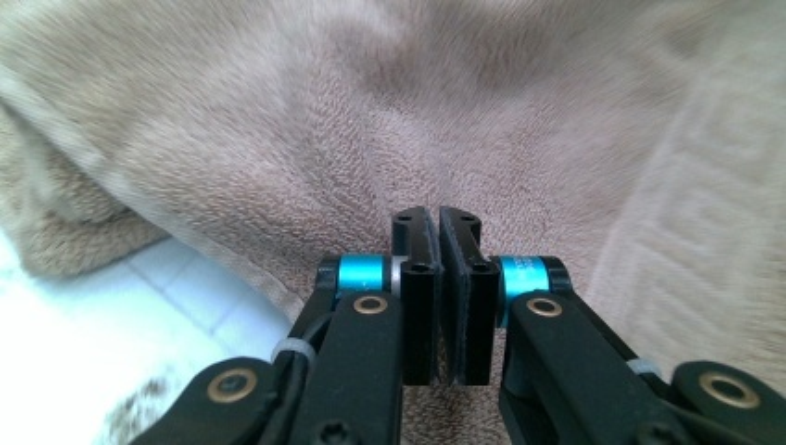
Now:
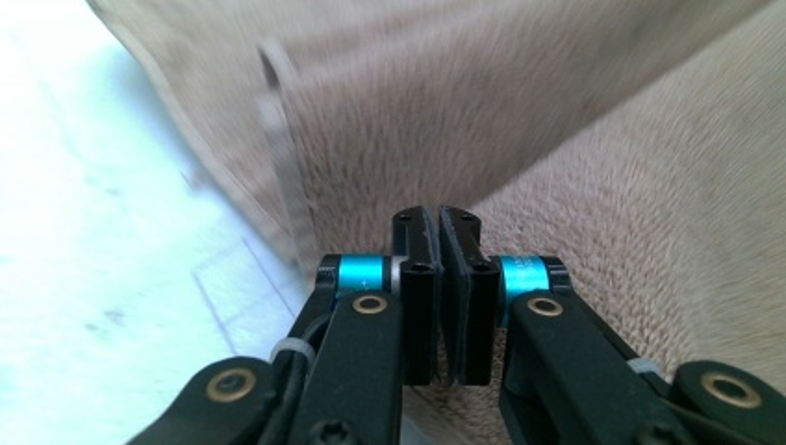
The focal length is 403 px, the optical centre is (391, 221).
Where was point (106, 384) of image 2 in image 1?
[17, 329]
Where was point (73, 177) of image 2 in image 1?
out of view
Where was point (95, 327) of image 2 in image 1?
out of view
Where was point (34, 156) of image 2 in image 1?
out of view
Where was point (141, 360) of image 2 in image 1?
[47, 301]
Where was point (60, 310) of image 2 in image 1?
out of view
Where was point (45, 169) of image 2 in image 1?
out of view
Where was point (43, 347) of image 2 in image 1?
out of view
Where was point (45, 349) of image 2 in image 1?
out of view
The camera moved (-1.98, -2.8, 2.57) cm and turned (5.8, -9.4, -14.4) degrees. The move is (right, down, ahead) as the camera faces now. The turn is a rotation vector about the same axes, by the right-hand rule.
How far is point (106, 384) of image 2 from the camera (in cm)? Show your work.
Match in image 1: (17, 329)
Lens distortion: small
Without the rotation = (17, 329) rotated by (-5.8, 9.4, 14.4) degrees = (101, 277)
Disparity in y = 277 - 384 = -107 px
Pixels from centre = 277 - 221 = 56 px
Depth = (focal length * move down - pixels from centre * move ahead) / disparity = (403 * (-2.8) - 56 * 2.57) / (-107) = (-1128.4 - 143.92) / (-107) = -1272.32 / (-107) = 11.9 cm
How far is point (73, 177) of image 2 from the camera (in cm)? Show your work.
Match in image 1: out of view, so can't triangulate
Estimated depth: about 16.2 cm
